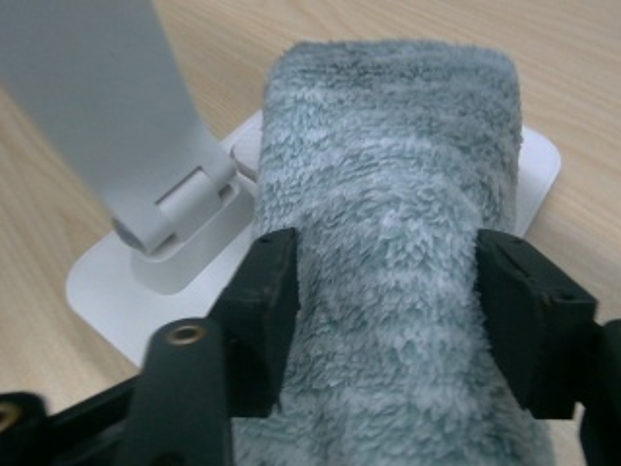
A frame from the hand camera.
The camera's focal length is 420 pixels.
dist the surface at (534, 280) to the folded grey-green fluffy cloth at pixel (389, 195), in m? 0.032m
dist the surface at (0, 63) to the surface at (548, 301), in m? 0.112m
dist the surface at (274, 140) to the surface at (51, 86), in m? 0.050m
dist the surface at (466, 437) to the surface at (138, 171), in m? 0.109m
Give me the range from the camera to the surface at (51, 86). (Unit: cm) 9.8cm
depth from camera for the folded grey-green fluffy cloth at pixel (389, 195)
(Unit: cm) 8.6cm
